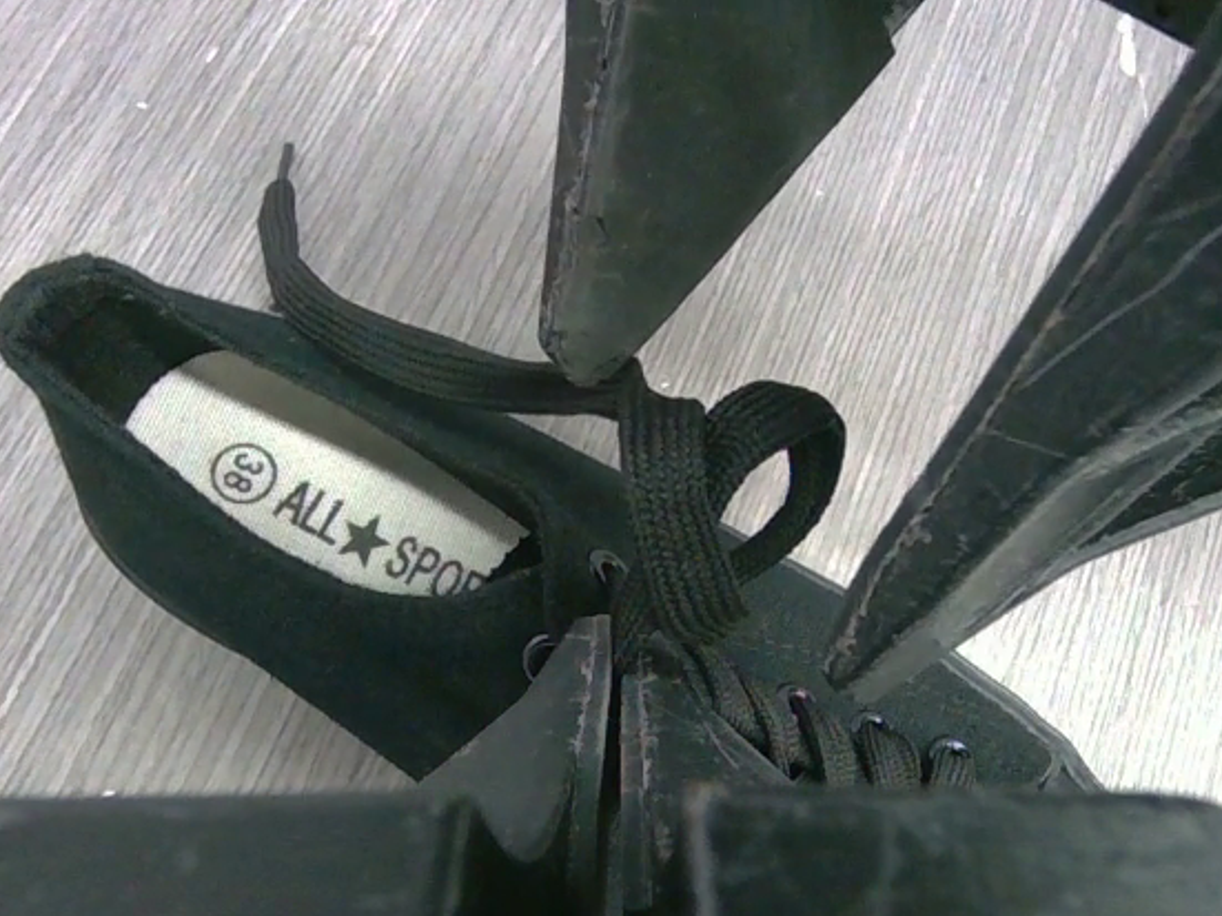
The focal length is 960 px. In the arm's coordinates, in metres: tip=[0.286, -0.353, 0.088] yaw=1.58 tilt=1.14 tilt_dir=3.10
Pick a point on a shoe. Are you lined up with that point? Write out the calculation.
Shoe: pixel (327, 497)
Where the gripper would land if it went straight down: (609, 645)
Gap right in the picture ≈ -0.055 m
Gap up in the picture ≈ 0.038 m
Picture right, in the arm's axes = (cos(yaw), sin(yaw)) = (cos(1.58), sin(1.58)) = (-0.009, 1.000)
Picture up, in the arm's axes = (-sin(yaw), cos(yaw)) = (-1.000, -0.009)
Move = gap right × picture right + gap up × picture up = -0.055 × (-0.009, 1.000) + 0.038 × (-1.000, -0.009) = (-0.038, -0.055) m
New position = tip + move = (0.286, -0.353) + (-0.038, -0.055) = (0.248, -0.408) m
Length of the move = √((-0.038)² + (-0.055)²) = 0.067 m
Lined up (within 0.02 m)? 0.067 ≥ 0.02, so no
